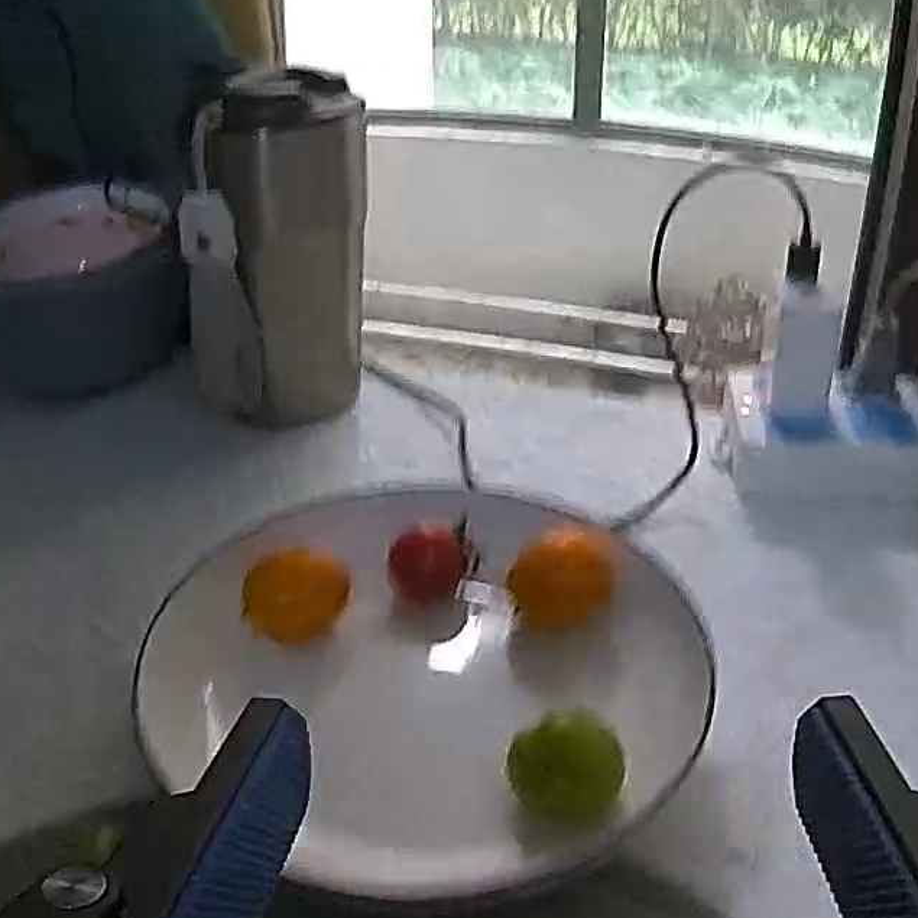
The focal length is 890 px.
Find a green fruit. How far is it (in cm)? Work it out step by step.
Position in the image: (567, 765)
Edge pixels: (506, 765), (625, 765)
Apparent size = 625 - 506 = 119 px
Real size ≈ 3.2 cm
Distance from the camera = focal length × real size / apparent size = 890 × 3.2 / 119 = 23.9 cm
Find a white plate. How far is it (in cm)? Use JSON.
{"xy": [406, 700], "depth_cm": 27.8}
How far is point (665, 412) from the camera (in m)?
0.44
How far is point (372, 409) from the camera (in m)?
0.44
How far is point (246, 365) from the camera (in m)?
0.39
